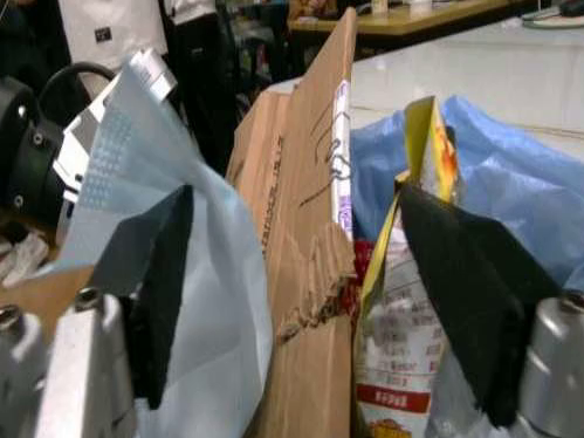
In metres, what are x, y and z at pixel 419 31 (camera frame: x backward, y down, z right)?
(-1.385, -0.505, 0.454)

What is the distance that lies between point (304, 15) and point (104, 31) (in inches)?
52.51

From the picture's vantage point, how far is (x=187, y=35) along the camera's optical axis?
1971 mm

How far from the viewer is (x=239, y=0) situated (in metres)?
3.759

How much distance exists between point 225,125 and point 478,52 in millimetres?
1643

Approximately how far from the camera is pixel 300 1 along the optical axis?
2.200 m

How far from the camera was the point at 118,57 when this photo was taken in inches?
44.27

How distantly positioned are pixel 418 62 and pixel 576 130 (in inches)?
14.85

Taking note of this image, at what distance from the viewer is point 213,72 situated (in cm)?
207.6

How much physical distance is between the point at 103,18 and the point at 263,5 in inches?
85.30

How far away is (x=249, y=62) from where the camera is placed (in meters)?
3.181

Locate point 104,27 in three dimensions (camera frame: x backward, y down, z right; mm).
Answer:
(-1090, -435, -566)

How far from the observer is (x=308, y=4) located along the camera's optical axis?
2145 millimetres

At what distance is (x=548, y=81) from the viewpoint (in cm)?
52.6

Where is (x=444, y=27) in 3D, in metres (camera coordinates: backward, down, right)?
(-1.419, -0.525, 0.552)

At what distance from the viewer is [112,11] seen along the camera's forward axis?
108.3 cm

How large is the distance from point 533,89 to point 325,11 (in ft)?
5.387
